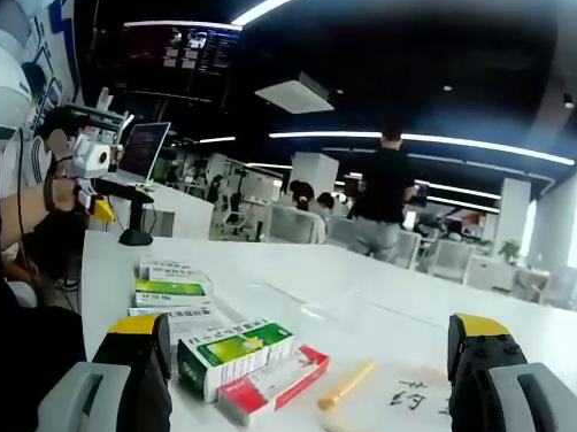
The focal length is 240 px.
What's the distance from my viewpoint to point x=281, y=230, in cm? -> 203.7 centimeters
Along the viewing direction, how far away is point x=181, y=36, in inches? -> 27.8 inches
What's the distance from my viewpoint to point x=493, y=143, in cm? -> 303.7 centimeters
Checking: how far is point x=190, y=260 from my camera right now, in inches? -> 22.9 inches
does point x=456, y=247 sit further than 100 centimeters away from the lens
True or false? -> true
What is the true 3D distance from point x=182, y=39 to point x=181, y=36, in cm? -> 1.8 centimeters
